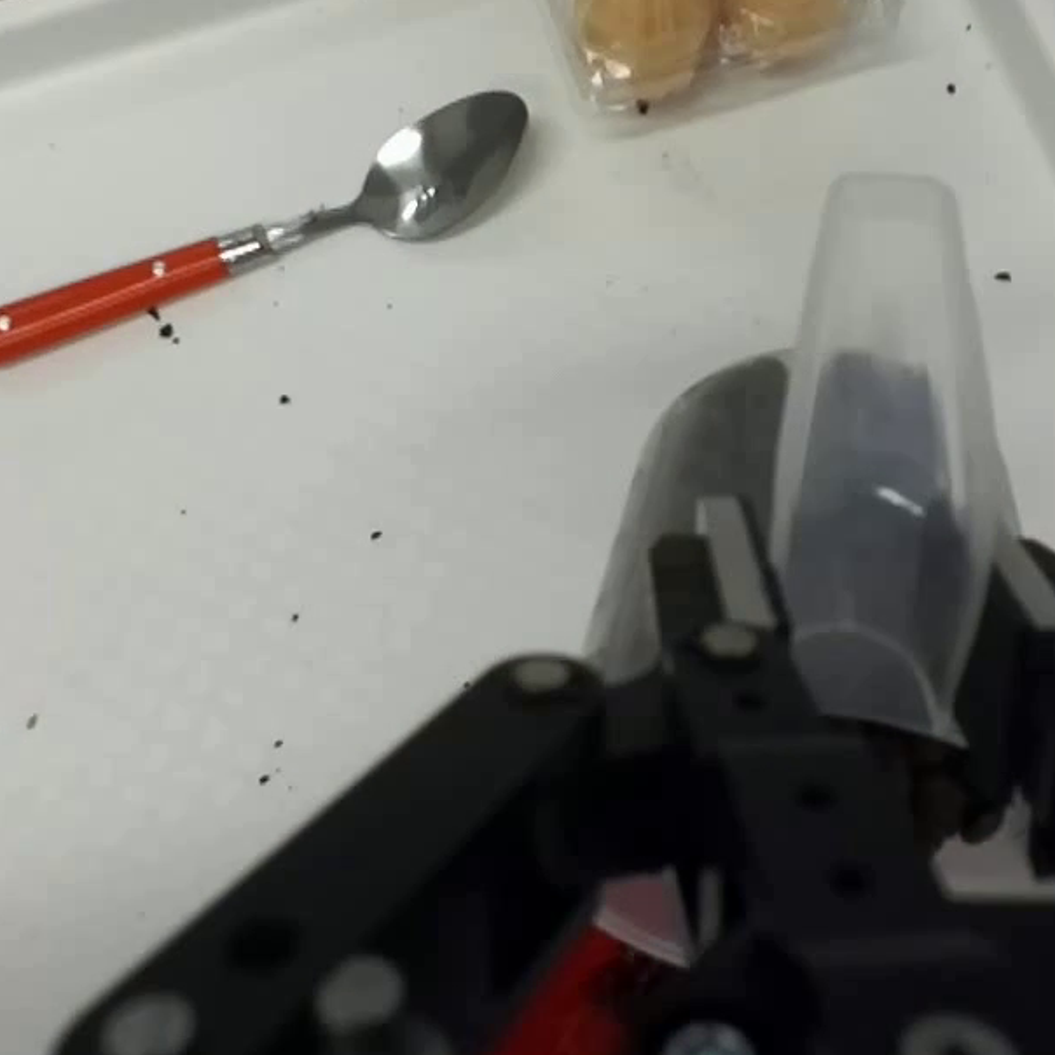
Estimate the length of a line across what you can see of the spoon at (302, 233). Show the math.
Physical span ≈ 17.6 cm
Endpoints: (18, 361), (523, 135)
Apparent span = √((523 - 18)² + (361 - 135)²) = 553 px
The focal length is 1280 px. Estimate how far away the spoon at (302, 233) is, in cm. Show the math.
Depth = focal length × physical span / apparent span = 1280 × 17.6 / 553 = 40.7 cm
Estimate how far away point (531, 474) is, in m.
0.391
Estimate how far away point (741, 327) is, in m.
0.401
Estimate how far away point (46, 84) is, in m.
0.439
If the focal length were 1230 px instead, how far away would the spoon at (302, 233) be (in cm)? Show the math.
Depth = focal length × physical span / apparent span = 1230 × 17.6 / 553 = 39.1 cm
